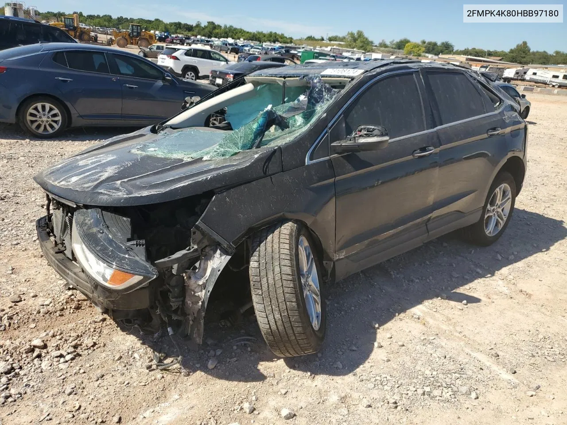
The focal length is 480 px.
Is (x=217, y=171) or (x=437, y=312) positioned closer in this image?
(x=217, y=171)

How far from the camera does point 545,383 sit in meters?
2.99

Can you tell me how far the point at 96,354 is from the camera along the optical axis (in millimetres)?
2971

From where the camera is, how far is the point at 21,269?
3.86m

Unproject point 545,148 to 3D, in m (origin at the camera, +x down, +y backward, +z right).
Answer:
(-1.46, -10.91, 5.92)

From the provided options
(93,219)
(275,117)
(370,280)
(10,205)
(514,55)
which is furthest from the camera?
(514,55)

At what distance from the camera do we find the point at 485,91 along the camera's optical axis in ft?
15.5

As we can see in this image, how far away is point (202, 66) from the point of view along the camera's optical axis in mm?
23406

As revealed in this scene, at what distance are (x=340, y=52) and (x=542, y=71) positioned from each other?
16536 millimetres

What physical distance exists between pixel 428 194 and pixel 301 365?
1771 mm

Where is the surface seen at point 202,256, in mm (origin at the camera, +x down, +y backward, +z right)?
(246, -2670, -449)

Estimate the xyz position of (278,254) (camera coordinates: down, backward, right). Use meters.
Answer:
(0.24, -2.75, -0.03)

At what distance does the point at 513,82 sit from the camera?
3550cm

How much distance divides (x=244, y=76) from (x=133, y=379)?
2.87 metres

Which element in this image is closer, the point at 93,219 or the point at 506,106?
the point at 93,219

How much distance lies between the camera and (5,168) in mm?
6328

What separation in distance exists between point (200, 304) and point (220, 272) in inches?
10.5

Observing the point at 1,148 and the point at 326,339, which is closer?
the point at 326,339

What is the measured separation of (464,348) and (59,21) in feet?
178

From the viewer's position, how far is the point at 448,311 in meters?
3.75

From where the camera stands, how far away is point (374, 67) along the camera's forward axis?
371 cm

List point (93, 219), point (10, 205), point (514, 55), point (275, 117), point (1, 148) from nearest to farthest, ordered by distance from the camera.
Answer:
point (93, 219)
point (275, 117)
point (10, 205)
point (1, 148)
point (514, 55)

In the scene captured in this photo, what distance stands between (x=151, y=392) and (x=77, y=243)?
0.94 m
